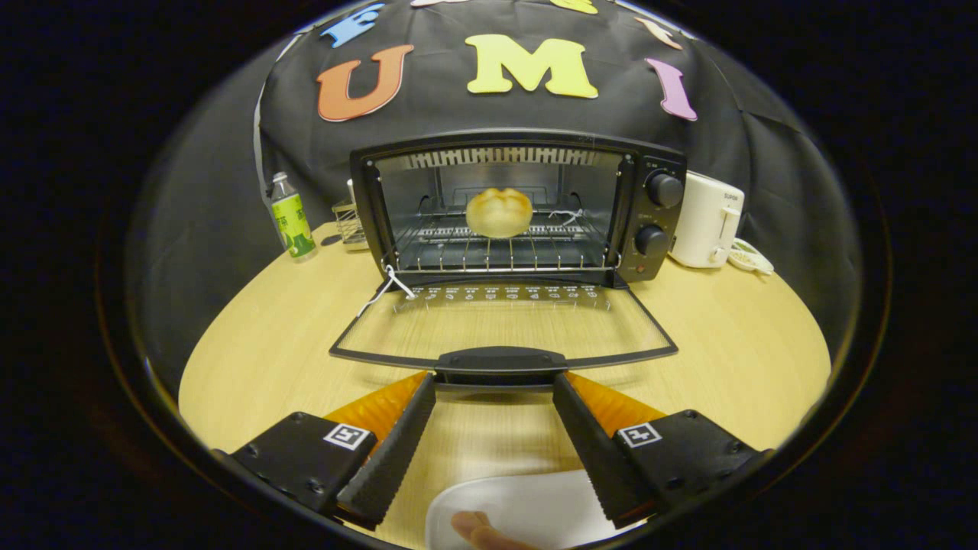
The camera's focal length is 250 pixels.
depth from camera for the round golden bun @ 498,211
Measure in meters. The camera is 0.233 meters from the round golden bun @ 498,211.
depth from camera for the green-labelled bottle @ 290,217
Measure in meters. The camera is 0.321 meters from the green-labelled bottle @ 290,217.
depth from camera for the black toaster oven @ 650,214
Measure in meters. The camera is 0.206 meters from the black toaster oven @ 650,214.
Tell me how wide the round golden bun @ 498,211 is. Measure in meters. Approximately 0.068 meters.
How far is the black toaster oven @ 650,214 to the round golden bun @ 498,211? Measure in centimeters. Approximately 15.5 centimeters.
